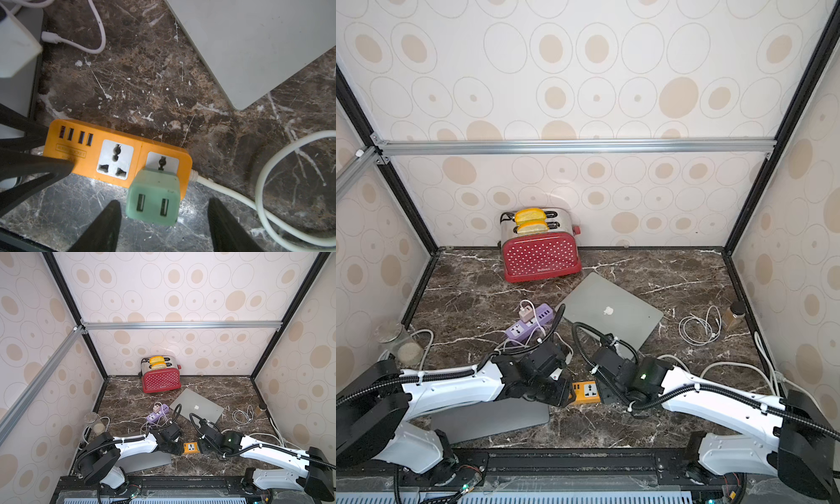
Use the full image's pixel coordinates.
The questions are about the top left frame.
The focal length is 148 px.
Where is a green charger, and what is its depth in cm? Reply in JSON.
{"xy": [154, 199], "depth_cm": 11.3}
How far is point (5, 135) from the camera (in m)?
0.18
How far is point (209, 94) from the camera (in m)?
0.19
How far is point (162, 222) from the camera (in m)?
0.11
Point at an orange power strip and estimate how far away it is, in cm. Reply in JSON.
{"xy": [139, 156], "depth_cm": 15.7}
